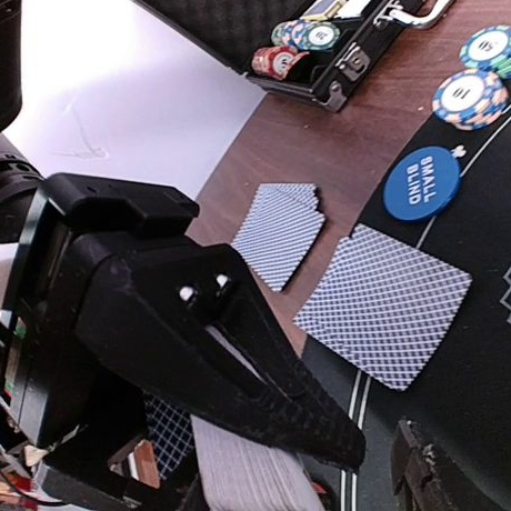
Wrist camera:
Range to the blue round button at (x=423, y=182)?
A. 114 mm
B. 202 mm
B
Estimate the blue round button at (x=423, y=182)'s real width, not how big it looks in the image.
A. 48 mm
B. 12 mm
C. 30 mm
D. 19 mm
A
